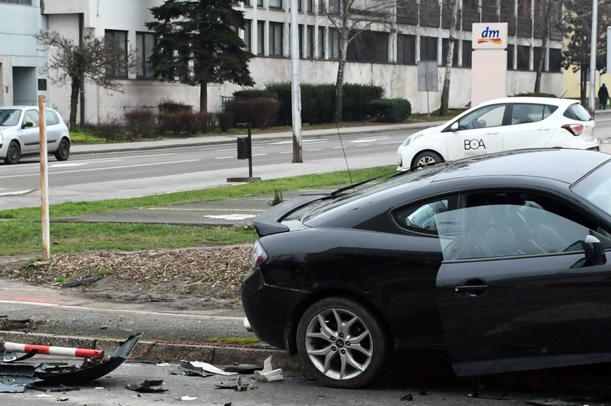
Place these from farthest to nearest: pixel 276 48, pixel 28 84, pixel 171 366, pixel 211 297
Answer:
pixel 276 48 > pixel 28 84 > pixel 211 297 > pixel 171 366

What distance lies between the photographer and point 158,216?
2230 cm

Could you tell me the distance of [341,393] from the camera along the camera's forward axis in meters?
9.97

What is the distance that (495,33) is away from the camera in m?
40.5

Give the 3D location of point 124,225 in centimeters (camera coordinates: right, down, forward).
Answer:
(-264, 32, 2098)

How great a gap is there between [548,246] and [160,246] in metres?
9.12

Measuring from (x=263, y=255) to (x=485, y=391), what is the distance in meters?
1.84

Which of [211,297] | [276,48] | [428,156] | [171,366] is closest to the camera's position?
[171,366]

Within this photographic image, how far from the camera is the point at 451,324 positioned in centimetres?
949

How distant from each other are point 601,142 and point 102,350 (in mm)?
35397

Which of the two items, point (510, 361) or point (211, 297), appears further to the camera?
point (211, 297)

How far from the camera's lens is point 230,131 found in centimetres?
6402

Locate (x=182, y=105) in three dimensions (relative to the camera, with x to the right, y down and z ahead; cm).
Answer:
(-540, -429, 6389)

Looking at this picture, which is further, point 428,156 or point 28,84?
point 28,84

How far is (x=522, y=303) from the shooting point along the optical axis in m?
9.29

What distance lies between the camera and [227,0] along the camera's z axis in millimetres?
64691

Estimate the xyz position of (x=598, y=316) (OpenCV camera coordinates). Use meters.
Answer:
(1.85, 0.72, 9.15)

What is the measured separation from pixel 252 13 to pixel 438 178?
66.4m

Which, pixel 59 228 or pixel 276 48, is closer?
pixel 59 228

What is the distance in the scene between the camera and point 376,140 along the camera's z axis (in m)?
56.0

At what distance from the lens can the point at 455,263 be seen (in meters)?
9.62

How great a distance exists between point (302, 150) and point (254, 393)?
34.3 metres

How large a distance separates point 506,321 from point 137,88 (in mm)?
57711
